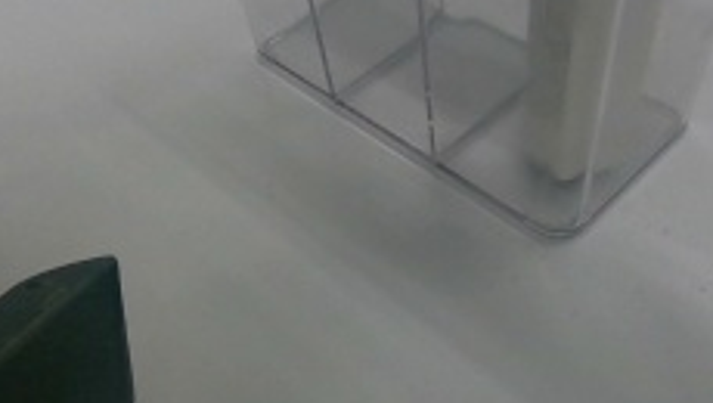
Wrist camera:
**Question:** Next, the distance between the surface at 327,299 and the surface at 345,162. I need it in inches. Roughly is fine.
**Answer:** 2 in

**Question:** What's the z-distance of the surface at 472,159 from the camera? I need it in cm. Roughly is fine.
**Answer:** 17 cm

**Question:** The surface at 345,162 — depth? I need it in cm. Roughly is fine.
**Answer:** 19 cm

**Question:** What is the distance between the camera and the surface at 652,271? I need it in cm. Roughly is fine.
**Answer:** 15 cm

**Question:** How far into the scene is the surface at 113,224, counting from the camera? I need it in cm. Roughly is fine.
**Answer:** 19 cm

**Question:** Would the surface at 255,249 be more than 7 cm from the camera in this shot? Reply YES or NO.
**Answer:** YES

